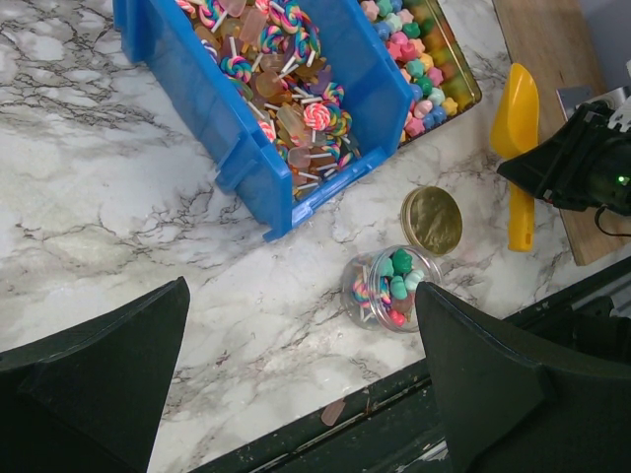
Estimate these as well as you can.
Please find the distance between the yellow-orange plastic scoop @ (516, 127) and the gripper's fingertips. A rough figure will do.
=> 0.41 m.
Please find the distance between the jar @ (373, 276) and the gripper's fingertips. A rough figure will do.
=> 0.21 m.
